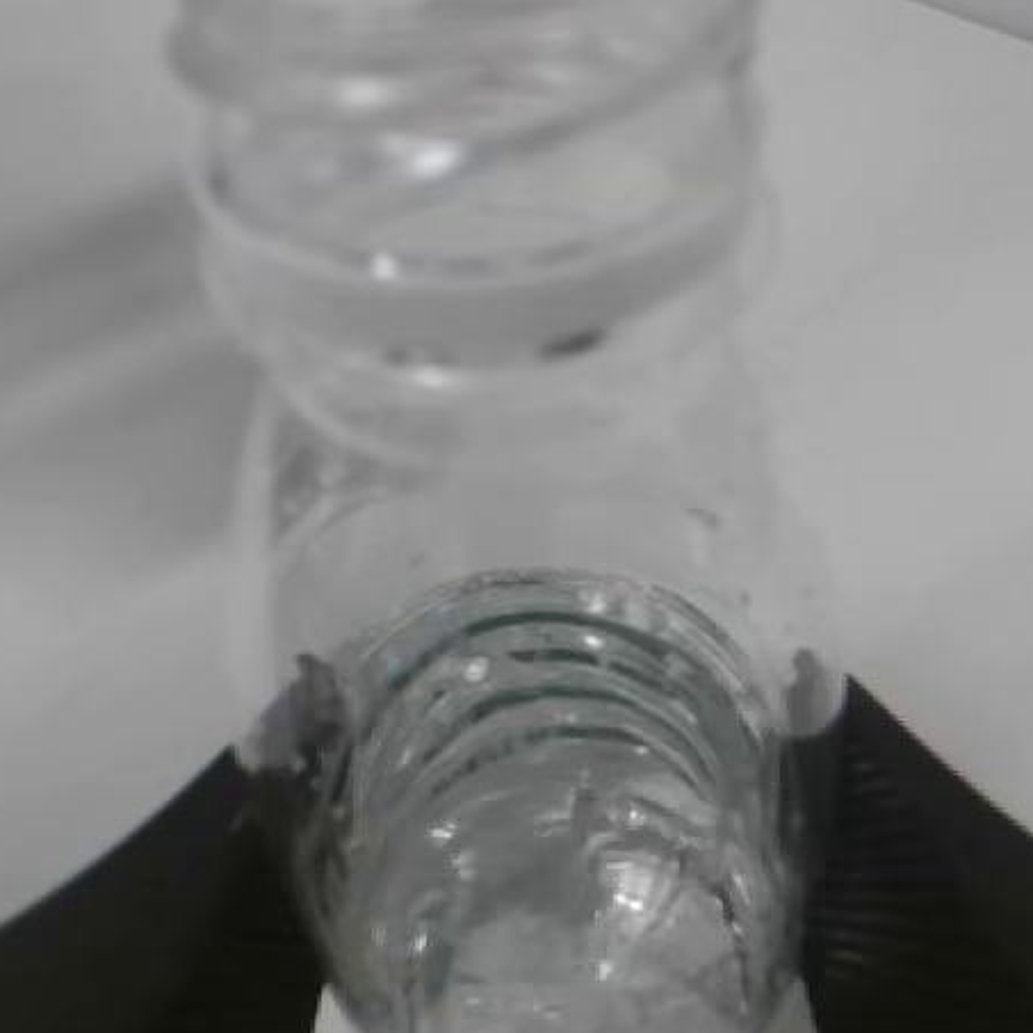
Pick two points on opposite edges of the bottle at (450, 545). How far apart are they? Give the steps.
True size: about 12.7 cm
Endpoints: (243, 564), (790, 514)
Apparent size = sqrt((790 - 243)^2 + (564 - 514)^2) = 549 px
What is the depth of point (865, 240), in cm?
33.3
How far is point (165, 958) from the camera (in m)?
0.07
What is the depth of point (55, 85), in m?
0.41
